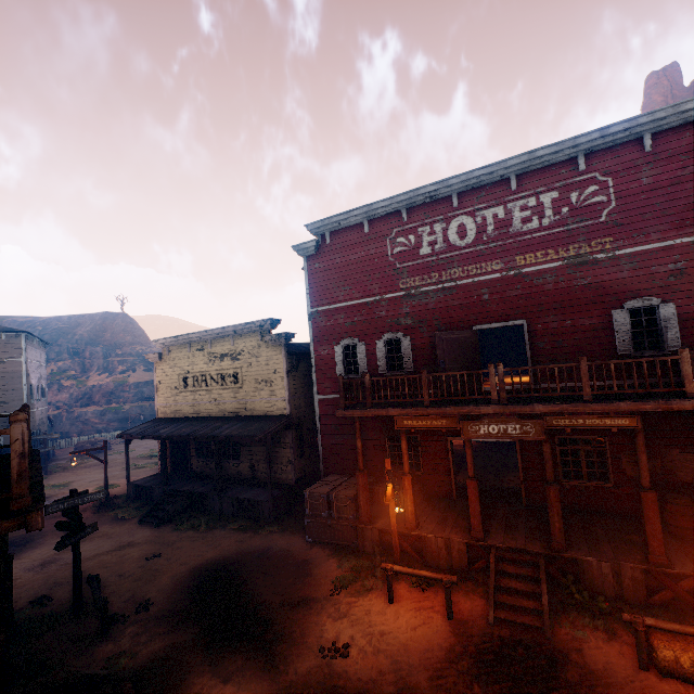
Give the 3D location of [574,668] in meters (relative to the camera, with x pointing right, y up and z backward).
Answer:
(4.42, -6.25, -6.75)

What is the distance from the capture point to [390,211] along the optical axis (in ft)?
46.7

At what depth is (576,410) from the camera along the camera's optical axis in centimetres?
849

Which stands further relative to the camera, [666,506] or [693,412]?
[693,412]

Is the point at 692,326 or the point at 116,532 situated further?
the point at 116,532

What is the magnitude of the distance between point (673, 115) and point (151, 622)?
20.2 m

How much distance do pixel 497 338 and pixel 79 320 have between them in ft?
247

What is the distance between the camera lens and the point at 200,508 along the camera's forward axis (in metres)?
16.4

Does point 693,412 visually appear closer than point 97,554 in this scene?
Yes

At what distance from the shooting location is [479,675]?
267 inches

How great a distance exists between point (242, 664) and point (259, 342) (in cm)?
1233

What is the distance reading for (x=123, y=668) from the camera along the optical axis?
7648mm

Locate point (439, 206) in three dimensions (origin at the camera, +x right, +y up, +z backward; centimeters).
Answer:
(358, 543, -1341)

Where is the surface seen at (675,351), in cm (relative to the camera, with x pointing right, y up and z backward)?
(959, -14, -1014)

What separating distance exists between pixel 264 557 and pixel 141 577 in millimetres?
3927

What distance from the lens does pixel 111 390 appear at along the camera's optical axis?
4856 centimetres

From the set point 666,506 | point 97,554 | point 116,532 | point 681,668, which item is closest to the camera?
point 681,668

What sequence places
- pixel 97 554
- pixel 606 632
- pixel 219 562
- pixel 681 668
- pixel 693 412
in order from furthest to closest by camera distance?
1. pixel 97 554
2. pixel 219 562
3. pixel 693 412
4. pixel 606 632
5. pixel 681 668

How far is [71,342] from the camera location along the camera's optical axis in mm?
60969

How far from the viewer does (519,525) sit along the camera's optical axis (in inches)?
414

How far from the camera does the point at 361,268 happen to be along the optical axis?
14938 mm

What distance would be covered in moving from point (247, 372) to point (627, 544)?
51.2ft

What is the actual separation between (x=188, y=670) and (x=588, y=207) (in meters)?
16.5
